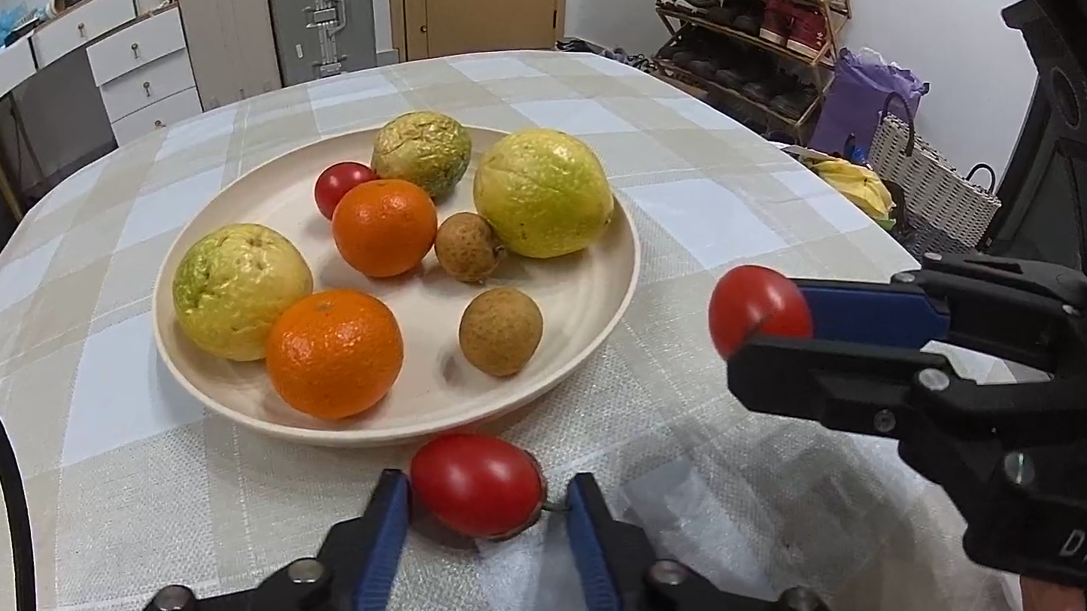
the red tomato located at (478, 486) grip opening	4.1 centimetres
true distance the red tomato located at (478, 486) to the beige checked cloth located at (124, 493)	15.2 centimetres
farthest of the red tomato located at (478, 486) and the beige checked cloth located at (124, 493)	The beige checked cloth
